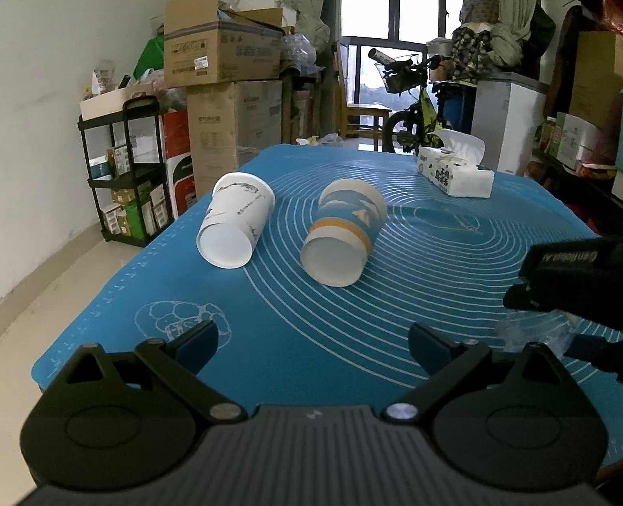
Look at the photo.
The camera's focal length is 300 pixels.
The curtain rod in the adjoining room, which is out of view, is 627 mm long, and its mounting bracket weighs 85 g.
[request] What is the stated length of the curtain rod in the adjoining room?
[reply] It is 627 mm.
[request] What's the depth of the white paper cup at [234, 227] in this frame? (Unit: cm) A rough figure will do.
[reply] 24cm
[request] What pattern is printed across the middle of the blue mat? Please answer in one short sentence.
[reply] The mat is printed with white concentric rings.
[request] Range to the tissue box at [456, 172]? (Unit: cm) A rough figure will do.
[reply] 42cm
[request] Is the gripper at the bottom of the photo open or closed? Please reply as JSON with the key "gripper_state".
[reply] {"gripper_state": "open"}
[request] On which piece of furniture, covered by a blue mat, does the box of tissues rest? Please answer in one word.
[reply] Table
